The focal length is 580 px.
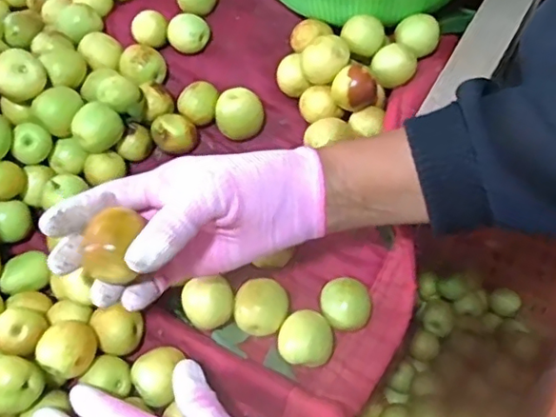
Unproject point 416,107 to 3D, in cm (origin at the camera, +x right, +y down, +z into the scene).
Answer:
(11.8, -8.6, 49.4)

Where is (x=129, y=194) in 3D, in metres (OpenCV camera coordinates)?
(-0.093, -0.009, 0.365)

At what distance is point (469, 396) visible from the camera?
2.090 ft

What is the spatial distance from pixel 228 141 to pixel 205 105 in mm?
39

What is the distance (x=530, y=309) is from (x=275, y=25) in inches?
18.07

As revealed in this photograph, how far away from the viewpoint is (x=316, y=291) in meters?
0.465

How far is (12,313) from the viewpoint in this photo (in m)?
0.403

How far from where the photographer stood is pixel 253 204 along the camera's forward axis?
0.350 metres

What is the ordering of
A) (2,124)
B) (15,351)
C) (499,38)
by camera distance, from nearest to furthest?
(15,351) < (2,124) < (499,38)

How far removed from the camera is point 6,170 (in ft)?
1.552

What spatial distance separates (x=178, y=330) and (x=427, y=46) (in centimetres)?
32.8

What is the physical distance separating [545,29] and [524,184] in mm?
197

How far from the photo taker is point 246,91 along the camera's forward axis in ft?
1.699

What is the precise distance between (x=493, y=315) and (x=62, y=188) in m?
0.517

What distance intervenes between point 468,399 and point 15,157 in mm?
516

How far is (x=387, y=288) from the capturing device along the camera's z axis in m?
0.452

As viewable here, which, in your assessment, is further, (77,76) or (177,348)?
(77,76)

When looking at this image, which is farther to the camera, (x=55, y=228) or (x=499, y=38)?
(x=499, y=38)

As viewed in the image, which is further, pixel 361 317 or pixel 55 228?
pixel 361 317

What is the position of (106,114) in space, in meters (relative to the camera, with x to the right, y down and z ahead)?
(-0.145, -0.079, 0.493)

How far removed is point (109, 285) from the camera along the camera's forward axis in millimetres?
358

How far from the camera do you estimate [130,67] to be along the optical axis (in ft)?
1.765

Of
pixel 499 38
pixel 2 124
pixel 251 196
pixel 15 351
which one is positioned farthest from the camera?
pixel 499 38
